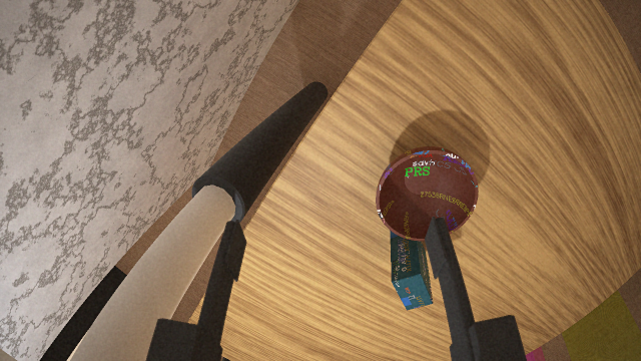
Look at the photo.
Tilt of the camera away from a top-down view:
30 degrees
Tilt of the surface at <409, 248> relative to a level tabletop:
90 degrees
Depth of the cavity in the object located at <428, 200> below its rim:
4.9 cm
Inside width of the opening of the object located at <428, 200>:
11.0 cm
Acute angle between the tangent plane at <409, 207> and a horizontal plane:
42 degrees
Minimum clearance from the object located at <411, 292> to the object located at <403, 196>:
0.9 cm
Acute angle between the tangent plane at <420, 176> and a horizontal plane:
0 degrees
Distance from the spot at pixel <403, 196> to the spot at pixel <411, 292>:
12.0 cm
